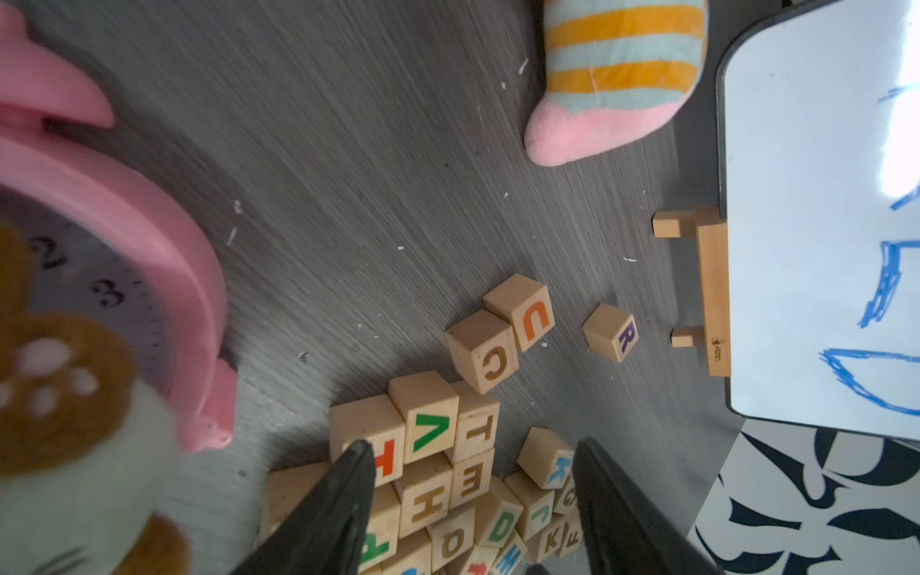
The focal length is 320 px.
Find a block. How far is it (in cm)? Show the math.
Pixel: (519, 300)
Edge pixels: (504, 281), (544, 334)
Size in pixels = sqrt((544 - 504)**2 + (334 - 281)**2) = 66 px
Real size ~ 3.8 cm
Depth = focal length * real size / size in pixels = 320 * 3.8 / 66 = 18.4 cm
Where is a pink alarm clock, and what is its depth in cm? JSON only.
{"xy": [126, 244], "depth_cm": 8.1}
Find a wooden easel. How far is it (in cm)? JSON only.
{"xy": [701, 224], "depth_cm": 25.5}
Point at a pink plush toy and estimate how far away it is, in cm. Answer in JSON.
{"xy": [624, 49], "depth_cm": 13.4}
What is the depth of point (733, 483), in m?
0.684
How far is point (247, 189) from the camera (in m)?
0.124
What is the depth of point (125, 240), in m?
0.080
